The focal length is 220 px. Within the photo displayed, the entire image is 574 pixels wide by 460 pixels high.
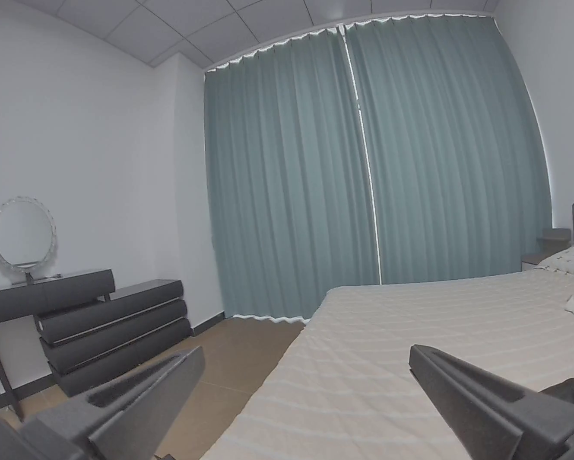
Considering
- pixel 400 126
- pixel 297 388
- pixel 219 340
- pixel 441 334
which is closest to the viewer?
pixel 297 388

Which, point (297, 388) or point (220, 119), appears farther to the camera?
point (220, 119)

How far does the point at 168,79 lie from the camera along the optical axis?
1.988 m

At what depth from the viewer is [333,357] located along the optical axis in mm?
674

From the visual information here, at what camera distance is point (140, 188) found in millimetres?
2026

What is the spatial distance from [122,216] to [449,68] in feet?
10.678

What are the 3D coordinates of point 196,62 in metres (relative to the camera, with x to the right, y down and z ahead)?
(-1.083, -1.955, 2.181)

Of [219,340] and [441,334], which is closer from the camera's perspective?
[441,334]

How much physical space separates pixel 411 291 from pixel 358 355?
0.791 meters

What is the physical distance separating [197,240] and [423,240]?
2058 mm

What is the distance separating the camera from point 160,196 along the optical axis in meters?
1.996

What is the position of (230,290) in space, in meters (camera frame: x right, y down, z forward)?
(-0.605, 0.636, 2.314)

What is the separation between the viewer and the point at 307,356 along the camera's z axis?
709mm

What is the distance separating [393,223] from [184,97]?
2406 millimetres

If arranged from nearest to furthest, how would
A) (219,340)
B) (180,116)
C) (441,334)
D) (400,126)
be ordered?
(441,334)
(400,126)
(219,340)
(180,116)

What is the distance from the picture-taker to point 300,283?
2.030 m

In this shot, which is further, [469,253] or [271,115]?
[271,115]

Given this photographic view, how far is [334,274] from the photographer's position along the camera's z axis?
191.1 cm

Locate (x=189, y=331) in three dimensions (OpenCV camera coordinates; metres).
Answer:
(-0.910, 0.923, 1.869)

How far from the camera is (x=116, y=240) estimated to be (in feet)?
5.722

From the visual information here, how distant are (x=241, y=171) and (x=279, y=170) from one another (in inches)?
16.12

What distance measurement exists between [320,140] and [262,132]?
594 millimetres

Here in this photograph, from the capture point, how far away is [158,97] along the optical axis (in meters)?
2.028
